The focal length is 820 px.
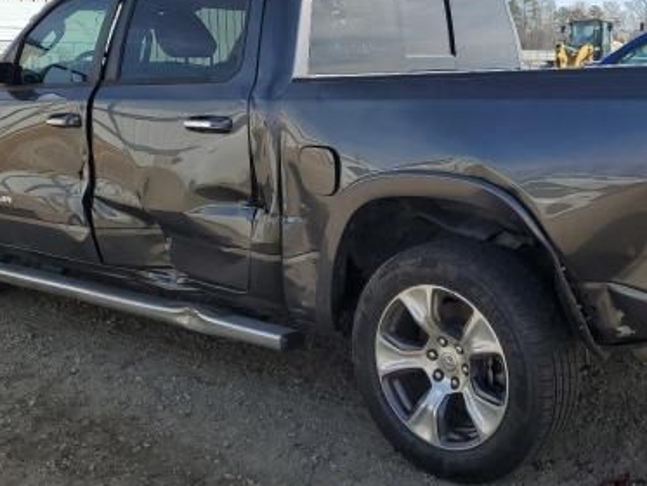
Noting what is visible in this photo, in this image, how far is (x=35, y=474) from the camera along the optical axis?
3330 mm

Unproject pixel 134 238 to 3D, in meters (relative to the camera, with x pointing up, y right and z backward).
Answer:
(0.02, -0.89, -4.02)

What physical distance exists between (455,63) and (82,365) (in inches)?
97.1

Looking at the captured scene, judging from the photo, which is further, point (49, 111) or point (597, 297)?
point (49, 111)

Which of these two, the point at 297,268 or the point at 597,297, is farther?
the point at 297,268

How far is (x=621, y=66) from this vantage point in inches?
98.0

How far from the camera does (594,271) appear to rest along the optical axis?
258cm

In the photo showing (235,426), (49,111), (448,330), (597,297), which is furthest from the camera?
(49,111)

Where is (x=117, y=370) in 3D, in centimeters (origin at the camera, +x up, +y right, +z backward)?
(-63, -103, -427)

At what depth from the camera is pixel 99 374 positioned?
13.9ft

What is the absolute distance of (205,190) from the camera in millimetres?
3588

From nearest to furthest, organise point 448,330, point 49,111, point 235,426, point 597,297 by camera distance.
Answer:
1. point 597,297
2. point 448,330
3. point 235,426
4. point 49,111

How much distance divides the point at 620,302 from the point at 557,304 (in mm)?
333

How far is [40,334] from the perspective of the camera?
483cm

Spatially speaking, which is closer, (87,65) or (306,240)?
(306,240)

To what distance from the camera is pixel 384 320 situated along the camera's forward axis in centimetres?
316

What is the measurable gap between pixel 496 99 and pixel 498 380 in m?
1.04

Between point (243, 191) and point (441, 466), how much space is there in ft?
4.45

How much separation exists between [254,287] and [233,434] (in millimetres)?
626

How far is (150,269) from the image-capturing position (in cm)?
402

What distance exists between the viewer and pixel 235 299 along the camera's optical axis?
3.70 metres

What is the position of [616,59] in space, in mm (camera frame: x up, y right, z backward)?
(2011, 3222, -8686)

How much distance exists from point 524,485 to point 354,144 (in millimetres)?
1414
